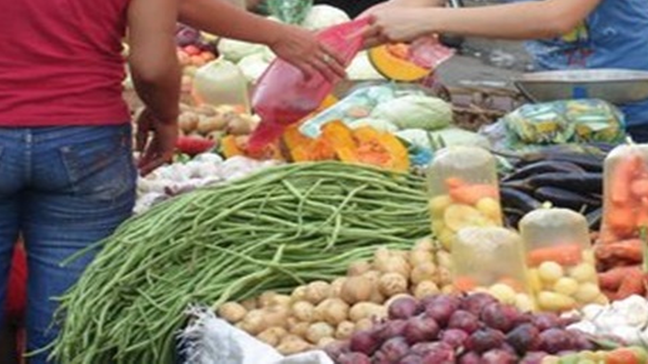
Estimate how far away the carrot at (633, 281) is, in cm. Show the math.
Opposite edges: (618, 287), (646, 287)
Physical size ≈ 5.8 cm
Size in the image = 646 - 618 = 28 px
Focal length ≈ 2060 px
Distance = focal length · physical size / size in the image = 2060 · 5.8 / 28 = 426.7 cm
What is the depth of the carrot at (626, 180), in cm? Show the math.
Opposite edges: (631, 155), (621, 204)
Physical size ≈ 10.7 cm
Size in the image = √((631 - 621)² + (204 - 155)²) = 50 px
Distance = focal length · physical size / size in the image = 2060 · 10.7 / 50 = 440.8 cm
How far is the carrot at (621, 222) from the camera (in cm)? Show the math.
Opposite edges: (603, 222), (636, 222)
Physical size ≈ 7.0 cm
Size in the image = 636 - 603 = 33 px
Distance = focal length · physical size / size in the image = 2060 · 7.0 / 33 = 437.0 cm
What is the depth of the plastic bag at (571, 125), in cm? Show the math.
Opposite edges: (503, 122), (623, 120)
Physical size ≈ 30.4 cm
Size in the image = √((623 - 503)² + (122 - 120)²) = 120 px
Distance = focal length · physical size / size in the image = 2060 · 30.4 / 120 = 521.9 cm
